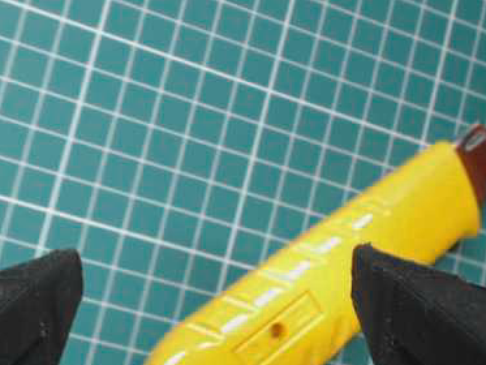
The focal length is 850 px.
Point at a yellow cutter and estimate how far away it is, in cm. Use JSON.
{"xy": [310, 320], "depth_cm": 22.3}
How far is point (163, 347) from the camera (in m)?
0.218
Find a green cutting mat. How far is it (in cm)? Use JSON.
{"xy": [115, 72], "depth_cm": 22.8}
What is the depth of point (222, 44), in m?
0.235
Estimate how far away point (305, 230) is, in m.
0.241
